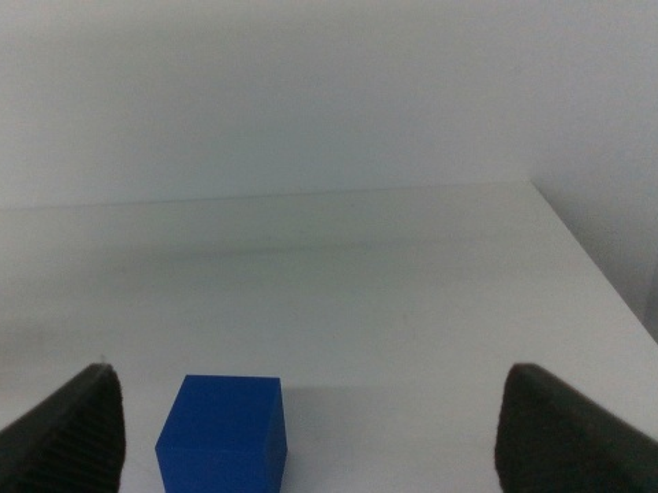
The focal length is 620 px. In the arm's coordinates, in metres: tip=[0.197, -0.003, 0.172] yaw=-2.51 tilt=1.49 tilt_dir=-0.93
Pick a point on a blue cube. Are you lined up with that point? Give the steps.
Blue cube: pixel (221, 444)
Where the gripper would land, going straight down: below the image
Gap right in the image ~ -0.040 m
Gap up in the image ~ 0.120 m
Image right, in the arm's axes = (cos(yaw), sin(yaw)) = (cos(-2.51), sin(-2.51)) = (-0.807, -0.590)
Image up, in the arm's axes = (-sin(yaw), cos(yaw)) = (0.590, -0.807)
Move = gap right * image right + gap up * image up = -0.040 * (-0.807, -0.590) + 0.120 * (0.590, -0.807) = (0.103, -0.073) m
Target = tip + move = (0.197, -0.003) + (0.103, -0.073) = (0.300, -0.076) m
Length of the move = sqrt(0.103**2 + (-0.073)**2) = 0.126 m
Lined up (within 0.02 m)? 0.126 >= 0.02, so no
